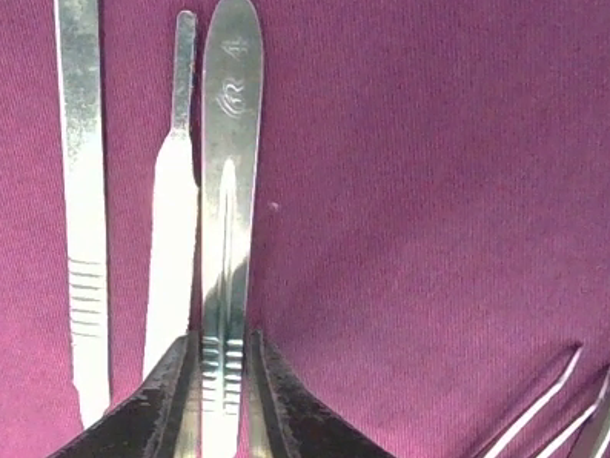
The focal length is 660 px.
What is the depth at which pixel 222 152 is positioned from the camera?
5.34 inches

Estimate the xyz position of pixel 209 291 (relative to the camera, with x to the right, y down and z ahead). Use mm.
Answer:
(-21, 14, 144)

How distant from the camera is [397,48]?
5.03 inches

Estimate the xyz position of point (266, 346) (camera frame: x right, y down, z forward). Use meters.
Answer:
(-0.008, 0.024, 0.136)

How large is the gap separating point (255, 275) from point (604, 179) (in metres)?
0.07

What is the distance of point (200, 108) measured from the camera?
0.14 metres

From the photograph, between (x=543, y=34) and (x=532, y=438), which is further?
(x=532, y=438)

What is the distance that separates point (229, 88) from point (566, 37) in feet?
0.20

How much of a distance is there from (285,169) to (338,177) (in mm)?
11

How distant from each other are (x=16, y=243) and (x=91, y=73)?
4.4cm

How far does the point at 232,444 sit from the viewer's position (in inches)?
6.12

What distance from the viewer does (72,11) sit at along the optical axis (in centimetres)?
12.9

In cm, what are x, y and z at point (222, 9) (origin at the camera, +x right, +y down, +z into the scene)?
(-1.6, -4.1, 12.8)

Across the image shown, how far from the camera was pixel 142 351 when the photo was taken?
151 millimetres

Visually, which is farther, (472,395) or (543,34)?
(472,395)

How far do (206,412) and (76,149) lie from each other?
6.7 centimetres

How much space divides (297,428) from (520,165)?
0.07m

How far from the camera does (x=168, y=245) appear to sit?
0.14 m

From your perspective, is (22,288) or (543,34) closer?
(543,34)

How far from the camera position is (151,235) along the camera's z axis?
14.3cm

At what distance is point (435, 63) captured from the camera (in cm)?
12.8
